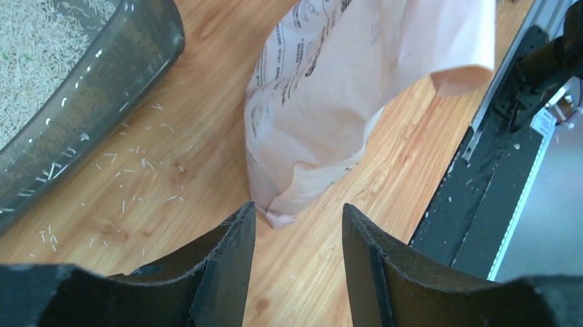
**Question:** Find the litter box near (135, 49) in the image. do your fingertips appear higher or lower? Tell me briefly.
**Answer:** In the image, the fingertips appear lower than the litter box near (135, 49).

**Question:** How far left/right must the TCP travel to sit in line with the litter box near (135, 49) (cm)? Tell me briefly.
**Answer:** It comes to 13.7 centimeters left.

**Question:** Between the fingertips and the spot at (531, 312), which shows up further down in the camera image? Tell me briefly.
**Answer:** The spot at (531, 312) is further down in the camera image.

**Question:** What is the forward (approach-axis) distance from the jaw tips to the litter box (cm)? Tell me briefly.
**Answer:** Close to 16.3 centimeters.

